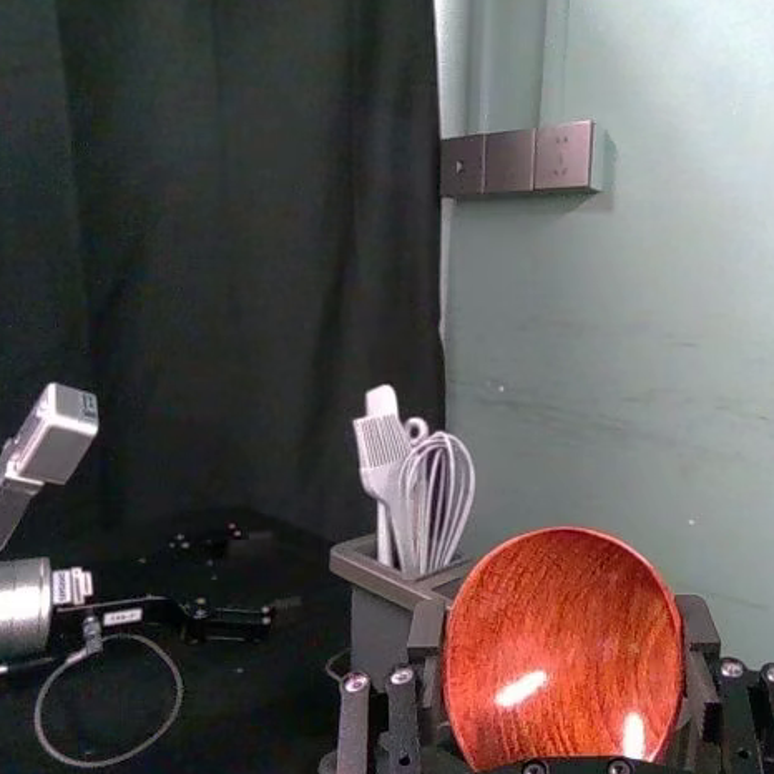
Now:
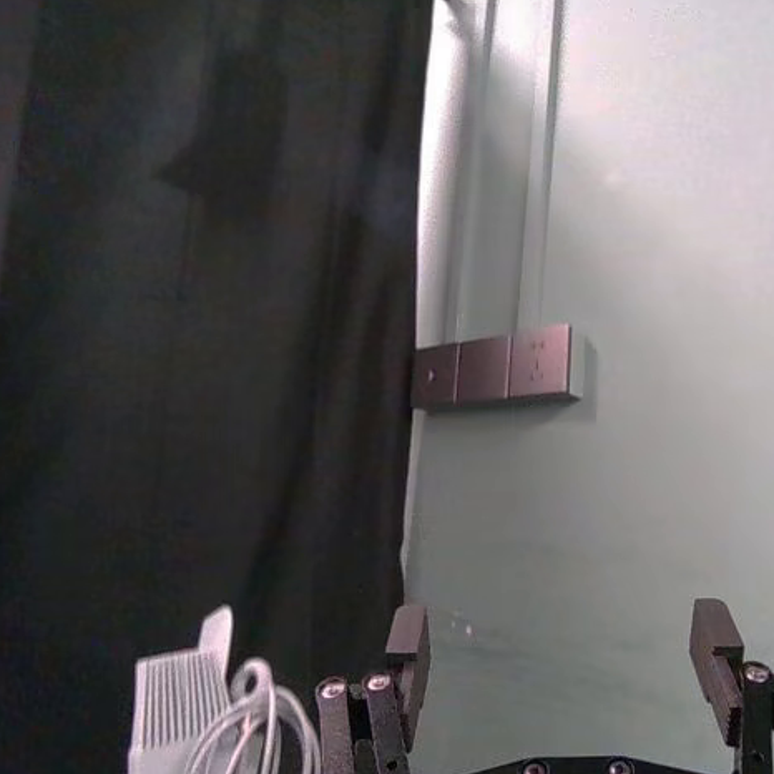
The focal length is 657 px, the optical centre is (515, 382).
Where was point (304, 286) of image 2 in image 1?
[333, 78]
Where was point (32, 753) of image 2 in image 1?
[180, 482]
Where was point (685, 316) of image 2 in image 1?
[701, 115]
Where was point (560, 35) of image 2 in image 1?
out of view
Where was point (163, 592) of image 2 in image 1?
[251, 364]
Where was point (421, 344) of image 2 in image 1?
[446, 134]
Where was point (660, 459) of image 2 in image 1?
[669, 248]
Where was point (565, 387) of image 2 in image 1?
[587, 182]
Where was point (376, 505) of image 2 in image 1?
[416, 287]
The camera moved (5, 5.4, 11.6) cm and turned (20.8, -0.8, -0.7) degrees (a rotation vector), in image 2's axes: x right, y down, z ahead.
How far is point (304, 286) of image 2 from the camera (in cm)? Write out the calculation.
Same point in image 1: (333, 78)
Lens distortion: small
With the camera's turn undone = (333, 78) rotated by (-20.8, 0.8, 0.7) degrees = (361, 334)
Shift in x = 361 - 304 = 57 px
Pixels from centre = 361 - 515 = -154 px
Depth = (focal length × move right - pixels from centre × move ahead) / shift = (657 × 5 - (-154) × 11.6) / 57 = (3285 - (-1786.4)) / 57 = 5071.4 / 57 = 89.0 cm
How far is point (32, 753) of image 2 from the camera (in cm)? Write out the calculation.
Same point in image 1: (180, 482)
Lens distortion: small
With the camera's turn undone = (180, 482) rotated by (-20.8, 0.8, 0.7) degrees = (145, 746)
Shift in x = 145 - 32 = 113 px
Pixels from centre = 145 - 515 = -370 px
Depth = (focal length × move right - pixels from centre × move ahead) / shift = (657 × 5 - (-370) × 11.6) / 113 = (3285 - (-4292)) / 113 = 7577 / 113 = 67.1 cm
